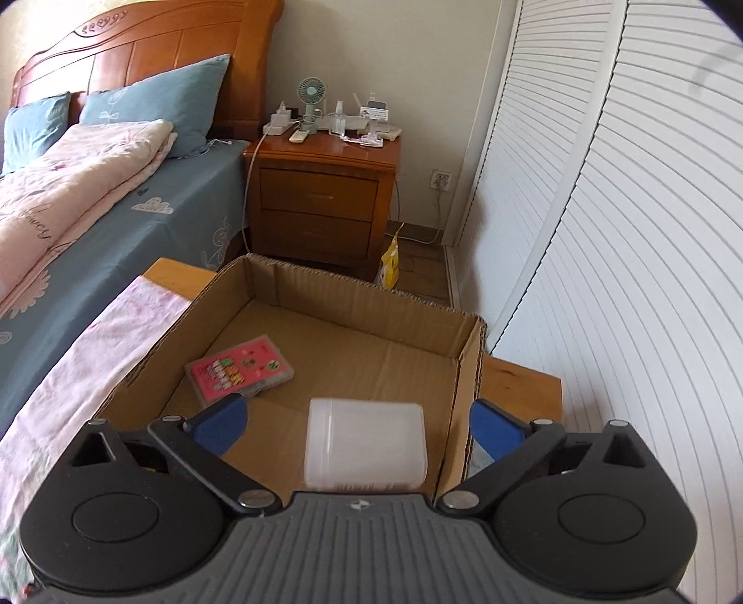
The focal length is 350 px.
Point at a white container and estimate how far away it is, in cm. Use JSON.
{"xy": [366, 446], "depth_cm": 22.5}
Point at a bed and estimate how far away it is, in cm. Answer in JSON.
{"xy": [93, 195], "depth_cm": 64.2}
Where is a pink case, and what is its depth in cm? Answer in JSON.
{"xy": [239, 371], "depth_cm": 29.5}
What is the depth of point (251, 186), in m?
1.039
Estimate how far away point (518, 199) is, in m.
0.827
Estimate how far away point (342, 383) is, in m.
0.321
